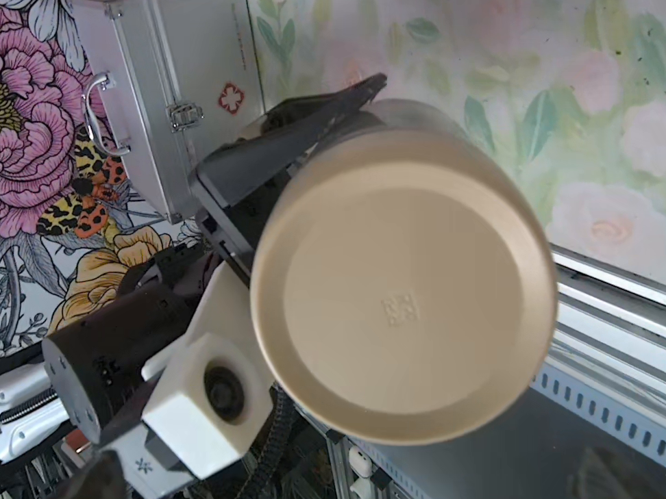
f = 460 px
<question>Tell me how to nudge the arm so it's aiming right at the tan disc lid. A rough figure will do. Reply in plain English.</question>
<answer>Aiming the tool tip at the tan disc lid without moving forward requires 11 mm to the right and 22 mm up.</answer>
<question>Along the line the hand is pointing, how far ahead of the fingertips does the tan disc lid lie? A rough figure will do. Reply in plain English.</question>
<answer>Counting only the direction the gripper points, the tan disc lid is ahead of the jaw tips by 29 mm.</answer>
